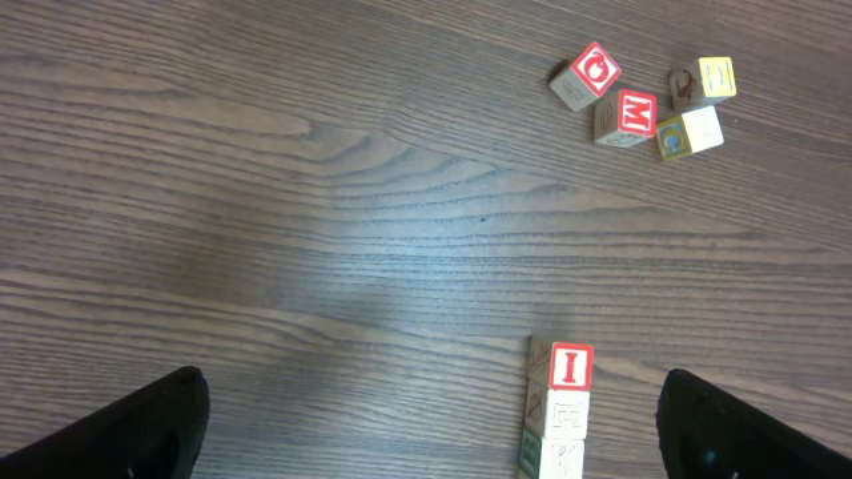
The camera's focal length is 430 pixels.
What is the forward (approach-axis) distance from the jaw tips to the pale block at (567, 413)?
=> 12.8 centimetres
In the gripper's own coordinates, how far up or down is the pale block at (567, 413) from its approach axis?
=> down 14.8 centimetres
To grab the pale block at (567, 413), do I steer left or right?
=> right
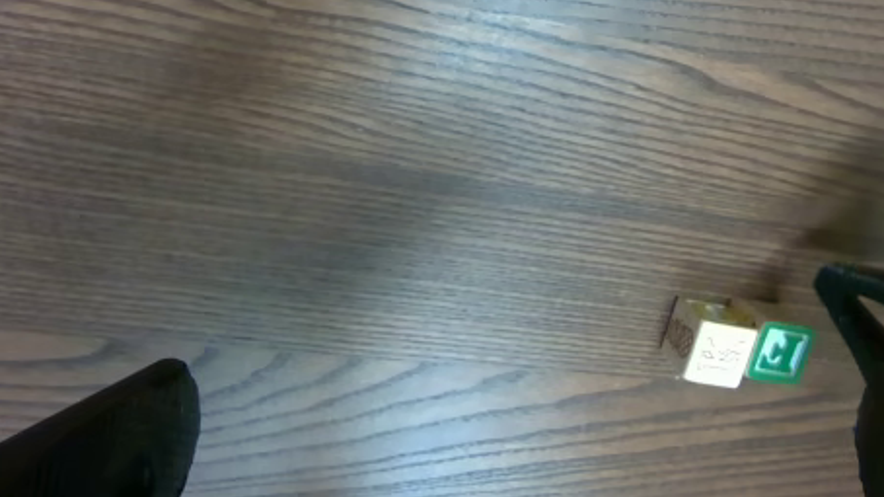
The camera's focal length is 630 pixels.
What is the forward (approach-axis) distance from the jaw tips to the green block at (783, 353)?
=> 16.3 centimetres
To grab the green block at (783, 353), do I steer left or right?
=> right
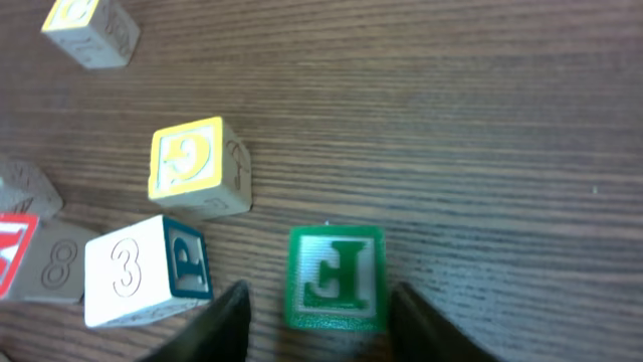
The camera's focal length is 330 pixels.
What is the forward (approach-axis) distance from the jaw tips to the yellow-faced block at (196, 166)?
=> 3.9 centimetres
To grab the yellow-faced block at (196, 166), do I steer left or right?
=> left
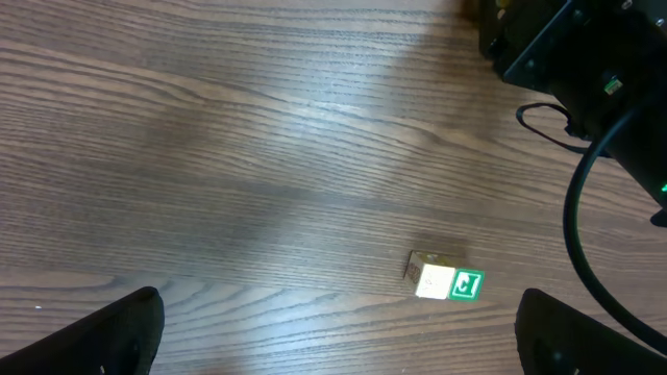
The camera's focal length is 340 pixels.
What is the forward (approach-axis) distance from the jaw tips to the pale block at (429, 280)?
=> 15.4 centimetres
To grab the green-faced block at (466, 283), do I steer left or right?
=> right
